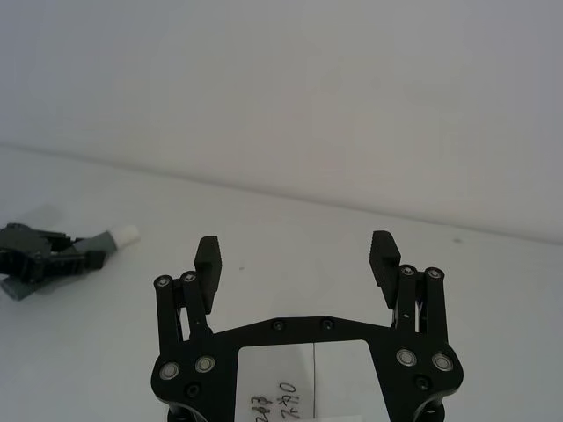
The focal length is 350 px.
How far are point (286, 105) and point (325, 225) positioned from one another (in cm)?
16.2

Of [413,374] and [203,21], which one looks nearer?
[413,374]

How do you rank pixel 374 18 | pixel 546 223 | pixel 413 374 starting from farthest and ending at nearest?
pixel 546 223, pixel 374 18, pixel 413 374

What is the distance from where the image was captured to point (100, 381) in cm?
26.9

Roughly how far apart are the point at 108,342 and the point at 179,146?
11.72 inches

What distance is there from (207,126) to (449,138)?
0.318 m

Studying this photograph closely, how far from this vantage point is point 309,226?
17.72 inches

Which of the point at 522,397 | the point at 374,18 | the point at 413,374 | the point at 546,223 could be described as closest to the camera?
the point at 413,374

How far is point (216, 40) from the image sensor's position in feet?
1.364

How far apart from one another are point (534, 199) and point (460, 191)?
0.093 metres

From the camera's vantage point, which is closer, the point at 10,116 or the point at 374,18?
the point at 374,18

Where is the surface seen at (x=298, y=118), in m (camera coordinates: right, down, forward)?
(0.020, -0.121, 0.450)

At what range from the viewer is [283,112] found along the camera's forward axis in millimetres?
449

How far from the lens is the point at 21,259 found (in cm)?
30.1

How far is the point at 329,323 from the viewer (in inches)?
4.77

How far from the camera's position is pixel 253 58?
1.374 feet

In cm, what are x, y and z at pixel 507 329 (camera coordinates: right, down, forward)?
(22.0, 11.6, 33.6)

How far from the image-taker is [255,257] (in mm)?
396

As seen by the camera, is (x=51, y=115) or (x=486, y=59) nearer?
(x=486, y=59)

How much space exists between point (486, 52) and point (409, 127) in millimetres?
109

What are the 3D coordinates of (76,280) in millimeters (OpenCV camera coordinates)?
(-212, 71, 351)

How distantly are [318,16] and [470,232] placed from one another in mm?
334

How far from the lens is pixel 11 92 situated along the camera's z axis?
1.678ft
